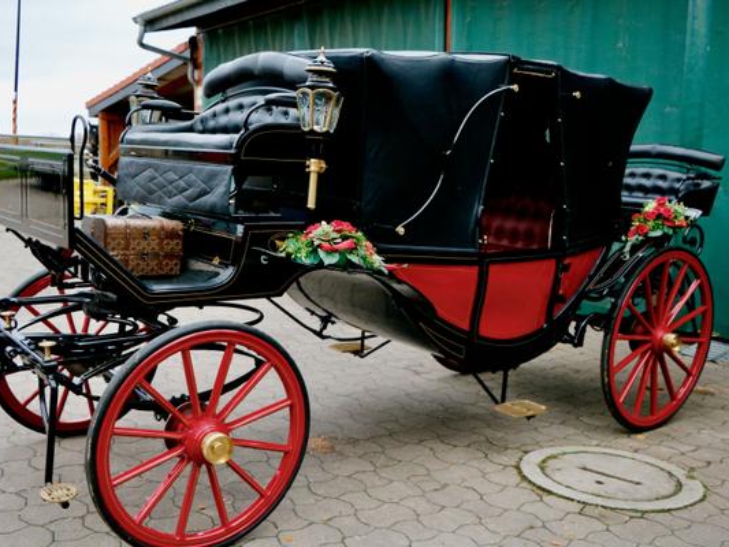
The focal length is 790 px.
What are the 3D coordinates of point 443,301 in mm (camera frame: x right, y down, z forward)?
(382, 135, 3809)

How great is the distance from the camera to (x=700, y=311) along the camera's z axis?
494 cm

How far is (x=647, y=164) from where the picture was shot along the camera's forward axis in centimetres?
571

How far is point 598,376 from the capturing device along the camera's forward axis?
19.0 ft

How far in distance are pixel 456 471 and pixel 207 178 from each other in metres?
1.91

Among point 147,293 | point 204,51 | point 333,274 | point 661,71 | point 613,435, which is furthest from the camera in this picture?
point 204,51

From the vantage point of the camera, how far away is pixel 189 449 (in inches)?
119

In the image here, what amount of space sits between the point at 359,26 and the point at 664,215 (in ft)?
19.0

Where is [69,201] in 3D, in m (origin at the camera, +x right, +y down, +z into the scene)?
(-1.10, -0.27, 2.92)

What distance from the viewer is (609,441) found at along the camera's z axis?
4.47 meters

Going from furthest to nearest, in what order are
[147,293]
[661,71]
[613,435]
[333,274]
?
[661,71], [613,435], [333,274], [147,293]

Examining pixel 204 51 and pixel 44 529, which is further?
pixel 204 51

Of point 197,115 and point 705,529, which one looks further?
point 197,115

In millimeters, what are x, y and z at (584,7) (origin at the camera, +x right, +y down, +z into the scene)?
(1948, -2354, 7014)

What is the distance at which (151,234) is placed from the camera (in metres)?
3.47

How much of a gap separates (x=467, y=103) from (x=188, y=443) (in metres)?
1.95

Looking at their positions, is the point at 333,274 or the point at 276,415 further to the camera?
the point at 276,415

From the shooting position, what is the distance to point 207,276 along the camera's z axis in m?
3.45

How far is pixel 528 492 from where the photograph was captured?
12.3ft

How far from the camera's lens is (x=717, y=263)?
6.42 meters

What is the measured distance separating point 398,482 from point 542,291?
49.6 inches

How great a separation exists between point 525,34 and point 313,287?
4.58 m

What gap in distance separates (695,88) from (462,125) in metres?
3.65
